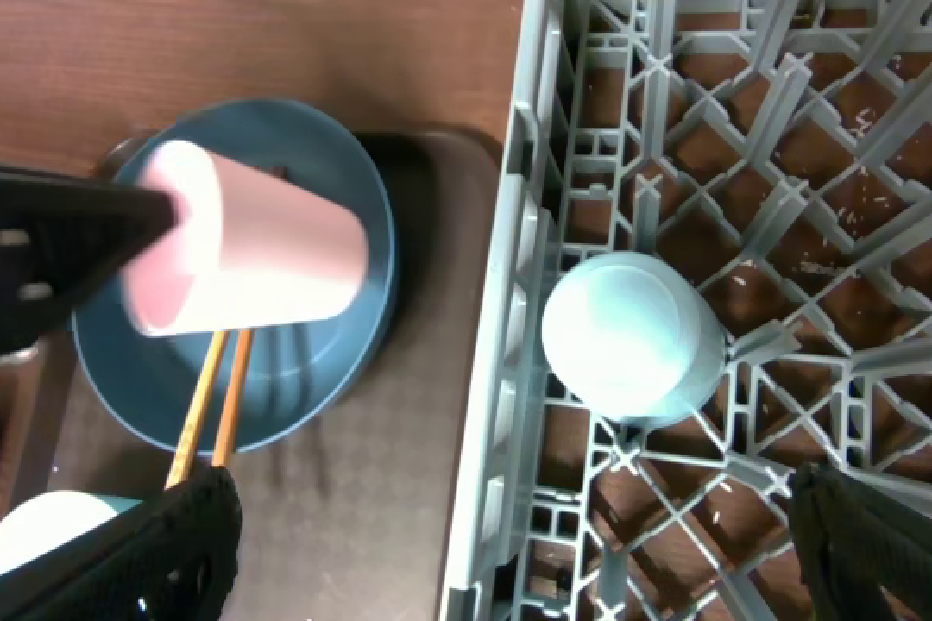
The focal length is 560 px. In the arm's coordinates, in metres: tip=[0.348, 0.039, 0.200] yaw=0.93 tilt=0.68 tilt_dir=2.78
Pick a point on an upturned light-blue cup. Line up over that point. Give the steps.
Upturned light-blue cup: at (632, 333)
Where the gripper would land: (586, 461)
Gap right in the image ≈ 0.024 m
Gap up in the image ≈ 0.048 m
Image right, in the arm's axes = (cos(yaw), sin(yaw)) = (cos(0.93), sin(0.93)) = (0.598, 0.802)
Image up, in the arm's axes = (-sin(yaw), cos(yaw)) = (-0.802, 0.598)
Move = gap right × image right + gap up × image up = 0.024 × (0.598, 0.802) + 0.048 × (-0.802, 0.598) = (-0.024, 0.048) m
New position = tip + move = (0.348, 0.039) + (-0.024, 0.048) = (0.324, 0.087) m
Distance to move = √((-0.024)² + 0.048²) = 0.054 m
Lined up before the move (within 0.02 m)? 0.054 ≥ 0.02, so no
